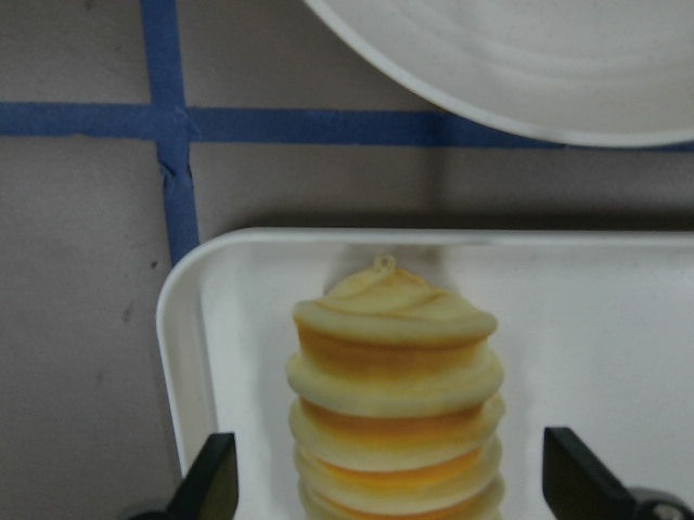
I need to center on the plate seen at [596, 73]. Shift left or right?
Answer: right
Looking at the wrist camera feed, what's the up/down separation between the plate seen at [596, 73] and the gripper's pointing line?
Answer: up by 11.0 centimetres
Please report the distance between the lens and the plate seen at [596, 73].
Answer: 13.0 centimetres
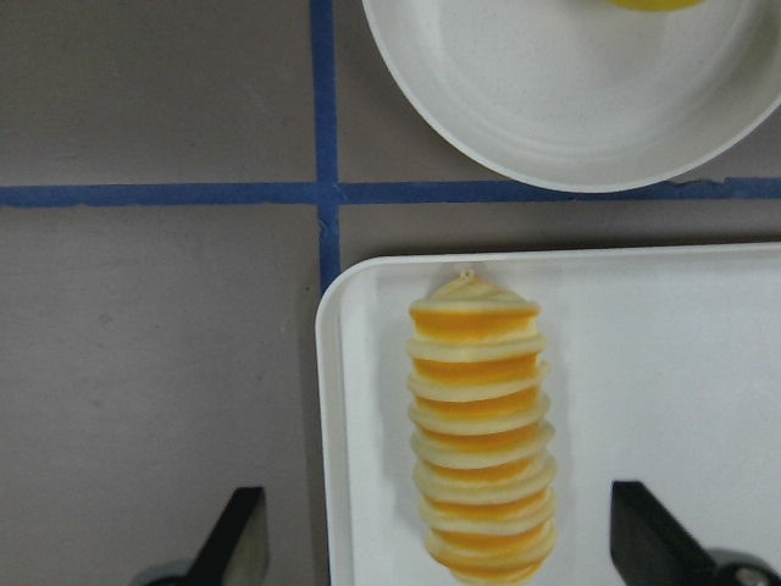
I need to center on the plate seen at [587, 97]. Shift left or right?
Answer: right
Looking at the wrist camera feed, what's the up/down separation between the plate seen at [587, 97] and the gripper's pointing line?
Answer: up by 13.7 centimetres
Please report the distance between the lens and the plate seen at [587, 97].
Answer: 25.1 centimetres
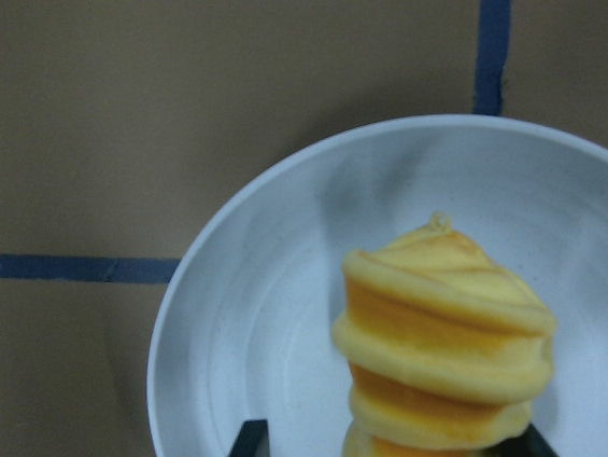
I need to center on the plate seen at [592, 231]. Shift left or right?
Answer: right
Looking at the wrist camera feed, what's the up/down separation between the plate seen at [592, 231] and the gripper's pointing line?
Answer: up by 6.7 centimetres
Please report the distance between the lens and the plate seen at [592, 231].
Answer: 16.3 centimetres
